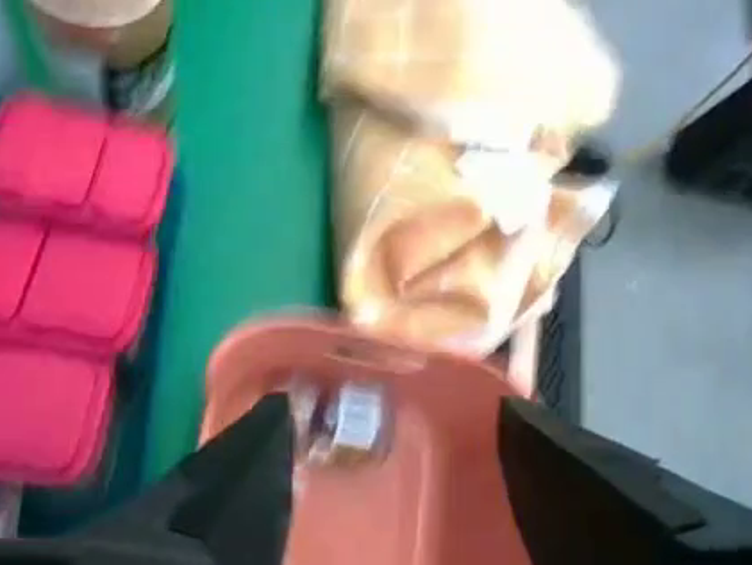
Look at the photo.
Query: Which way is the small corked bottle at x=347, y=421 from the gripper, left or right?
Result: Left
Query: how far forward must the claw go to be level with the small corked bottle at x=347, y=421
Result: 0.132 m
